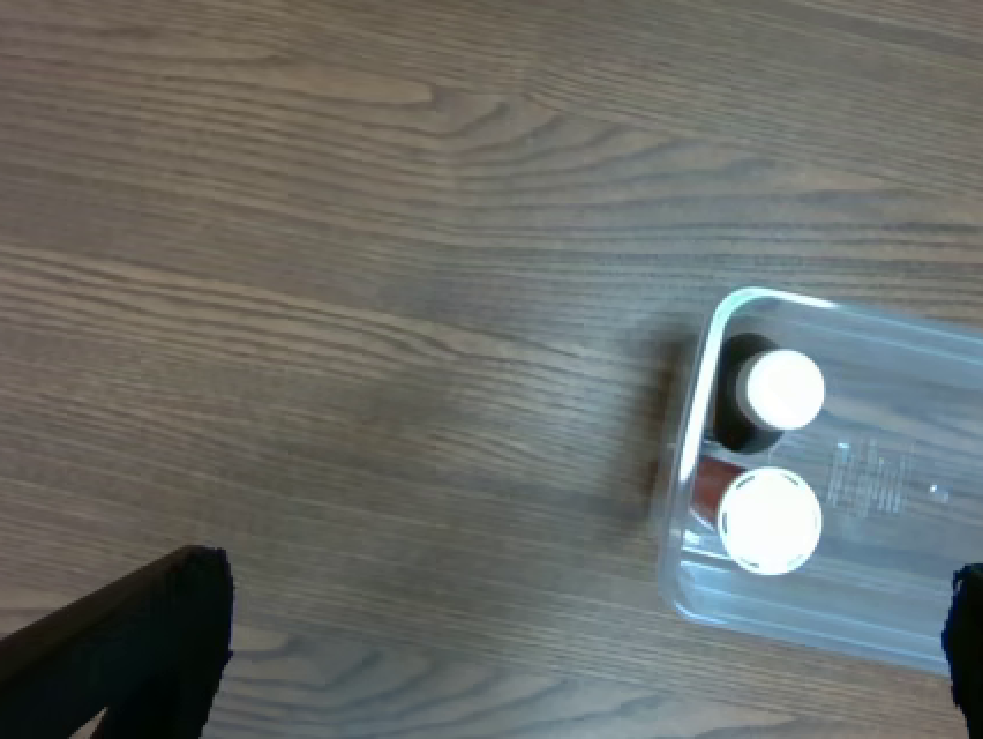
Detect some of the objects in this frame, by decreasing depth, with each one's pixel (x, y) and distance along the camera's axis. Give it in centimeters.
1. bottle with white cap: [764, 391]; 27.4 cm
2. bottle with white cap: [769, 520]; 24.1 cm

